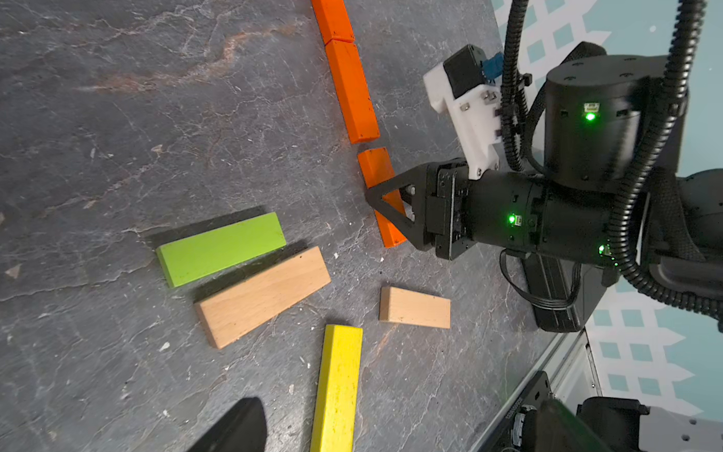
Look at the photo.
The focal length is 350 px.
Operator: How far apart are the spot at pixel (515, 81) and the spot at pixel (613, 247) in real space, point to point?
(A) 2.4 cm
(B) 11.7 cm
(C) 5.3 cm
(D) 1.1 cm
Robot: (B) 11.7 cm
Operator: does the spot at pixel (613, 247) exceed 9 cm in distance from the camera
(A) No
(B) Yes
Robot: (B) Yes
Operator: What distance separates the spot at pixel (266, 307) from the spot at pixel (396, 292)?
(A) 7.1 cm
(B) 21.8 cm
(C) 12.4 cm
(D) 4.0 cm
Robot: (C) 12.4 cm
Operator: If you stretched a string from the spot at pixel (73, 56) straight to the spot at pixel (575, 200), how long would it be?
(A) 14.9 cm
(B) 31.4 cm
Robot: (B) 31.4 cm
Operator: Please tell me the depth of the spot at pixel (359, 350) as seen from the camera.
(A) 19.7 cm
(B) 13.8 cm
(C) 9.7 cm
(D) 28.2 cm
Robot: (D) 28.2 cm
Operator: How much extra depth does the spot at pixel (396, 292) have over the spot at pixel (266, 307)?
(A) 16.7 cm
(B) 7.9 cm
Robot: (B) 7.9 cm
